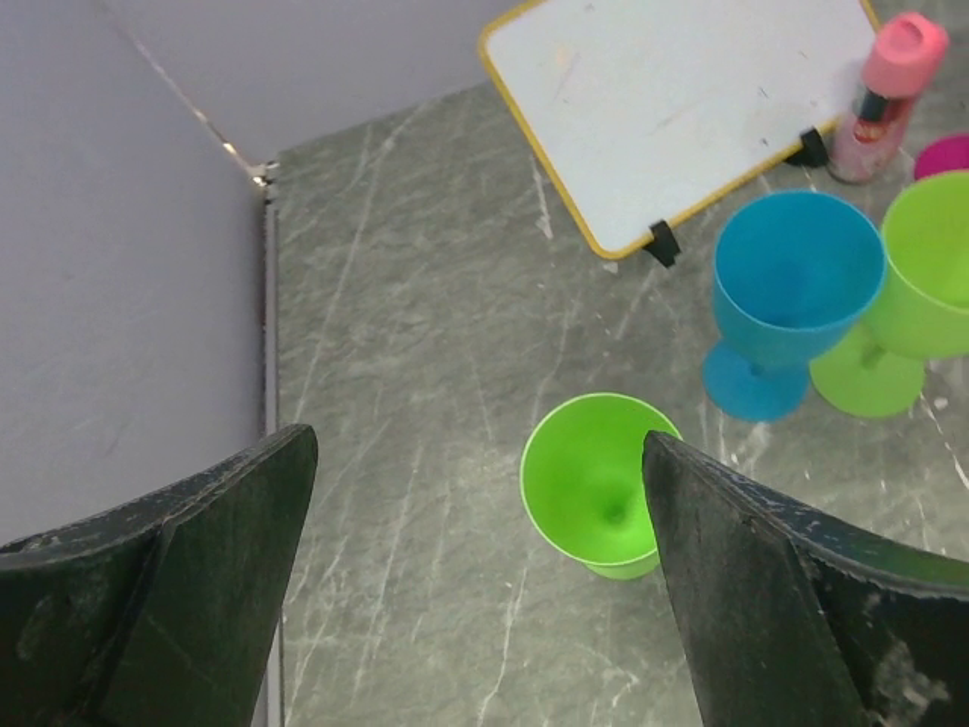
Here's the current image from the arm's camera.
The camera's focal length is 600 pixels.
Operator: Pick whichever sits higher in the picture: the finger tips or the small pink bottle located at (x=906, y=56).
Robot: the small pink bottle located at (x=906, y=56)
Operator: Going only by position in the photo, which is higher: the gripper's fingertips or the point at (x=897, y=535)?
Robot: the gripper's fingertips
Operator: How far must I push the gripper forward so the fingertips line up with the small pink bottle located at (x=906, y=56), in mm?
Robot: around 324 mm
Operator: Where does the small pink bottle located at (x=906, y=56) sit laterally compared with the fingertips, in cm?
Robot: right: 27.1 cm
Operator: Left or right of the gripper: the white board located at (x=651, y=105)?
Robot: right
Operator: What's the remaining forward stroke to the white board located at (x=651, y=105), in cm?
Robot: around 39.0 cm
